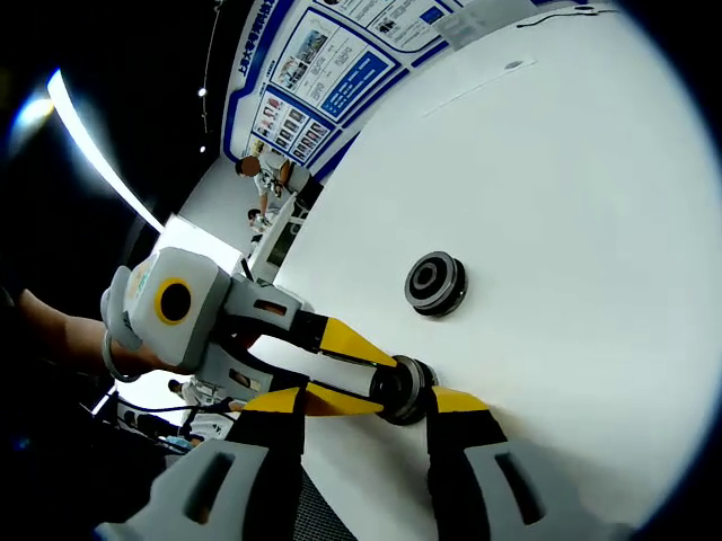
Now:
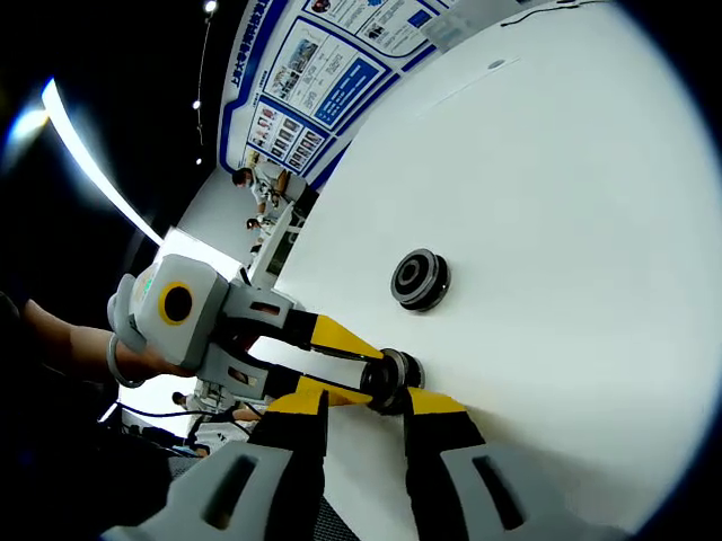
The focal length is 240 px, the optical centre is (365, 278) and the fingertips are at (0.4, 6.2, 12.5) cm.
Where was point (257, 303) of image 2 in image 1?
[261, 301]
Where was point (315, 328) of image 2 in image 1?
[325, 332]
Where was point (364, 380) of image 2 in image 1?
[375, 387]
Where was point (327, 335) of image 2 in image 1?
[338, 340]
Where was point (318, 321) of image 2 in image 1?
[328, 325]
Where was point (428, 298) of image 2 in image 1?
[445, 304]
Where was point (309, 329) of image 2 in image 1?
[319, 333]
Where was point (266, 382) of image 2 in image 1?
[271, 387]
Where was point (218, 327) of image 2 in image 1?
[218, 324]
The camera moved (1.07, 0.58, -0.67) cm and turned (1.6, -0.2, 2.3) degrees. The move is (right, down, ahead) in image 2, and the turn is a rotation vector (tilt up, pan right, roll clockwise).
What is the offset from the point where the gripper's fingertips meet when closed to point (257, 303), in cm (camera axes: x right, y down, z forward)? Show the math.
In image 1: (261, 301)
Lens distortion: small
Corrected for the turn = (261, 301) rotated by (-1.6, 0.2, -2.3) degrees = (263, 312)
Shift in y = 312 − 303 = 9 px, too small to triangulate
Depth by eye ≈ 15.9 cm
Right of the camera ≈ -7.7 cm
Down from the camera ≈ 1.8 cm
Offset = (right, down, depth) − fingertips = (-7.7, 1.8, 15.9) − (0.4, 6.2, 12.5) = (-8.1, -4.4, 3.4) cm
Between the fingers? no
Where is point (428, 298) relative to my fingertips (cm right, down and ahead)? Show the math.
In image 1: (445, 304)
Lens distortion: too large to triangulate
Depth by eye ≈ 15.2 cm
Right of the camera = (x − centre x) × depth / focal length = (428 − 365) × 15.2 / 240 = 4.0 cm
Down from the camera = (y − centre y) × depth / focal length = (298 − 278) × 15.2 / 240 = 1.3 cm
Offset = (right, down, depth) − fingertips = (4.0, 1.3, 15.2) − (0.4, 6.2, 12.5) = (3.6, -4.9, 2.7) cm
Between the fingers? no
